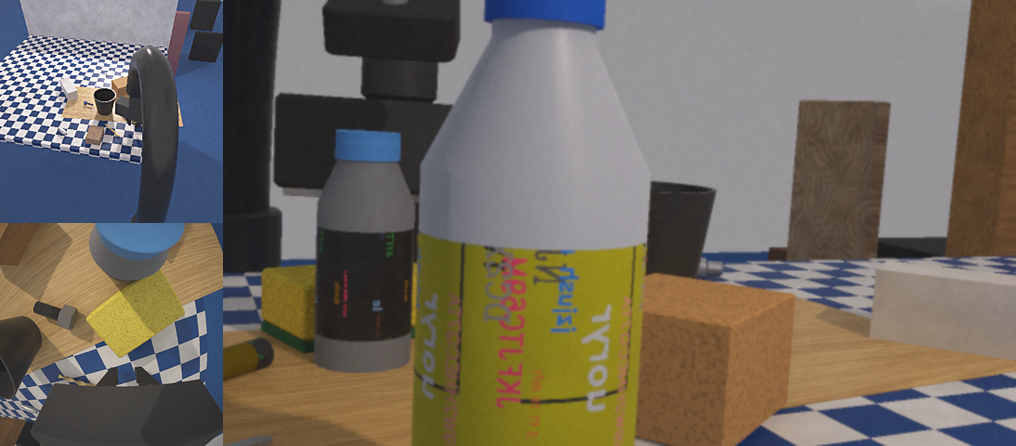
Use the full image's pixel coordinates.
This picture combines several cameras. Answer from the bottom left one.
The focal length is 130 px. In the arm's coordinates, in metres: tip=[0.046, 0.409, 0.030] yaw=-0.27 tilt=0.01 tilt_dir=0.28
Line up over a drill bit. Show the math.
Drill bit: at (77, 381)
Spot straight below the gripper: (125, 359)
Offset right in the image: about -0.074 m
Offset up in the image: about -0.038 m
Image right, in the arm's axes = (cos(yaw), sin(yaw)) = (cos(-0.27), sin(-0.27)) = (0.964, -0.267)
Image up, in the arm's axes = (-sin(yaw), cos(yaw)) = (0.267, 0.964)
Move = offset right * image right + offset up * image up = -0.074 * (0.964, -0.267) + (-0.038) * (0.267, 0.964) = (-0.081, -0.017) m
New position = tip + move = (0.046, 0.409) + (-0.081, -0.017) = (-0.035, 0.392) m
Length of the move = sqrt((-0.081)^2 + (-0.017)^2) = 0.083 m
Lined up before moving (within 0.02 m)? 0.083 >= 0.02, so no
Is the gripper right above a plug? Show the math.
Plug: at (29, 408)
Spot straight below the gripper: (125, 359)
Offset right in the image: about -0.217 m
Offset up in the image: about -0.141 m
Image right, in the arm's axes = (cos(yaw), sin(yaw)) = (cos(-0.27), sin(-0.27)) = (0.964, -0.267)
Image up, in the arm's axes = (-sin(yaw), cos(yaw)) = (0.267, 0.964)
Move = offset right * image right + offset up * image up = -0.217 * (0.964, -0.267) + (-0.141) * (0.267, 0.964) = (-0.247, -0.078) m
New position = tip + move = (0.046, 0.409) + (-0.247, -0.078) = (-0.201, 0.331) m
Length of the move = sqrt((-0.247)^2 + (-0.078)^2) = 0.259 m
Lined up (within 0.02 m)? 0.259 >= 0.02, so no
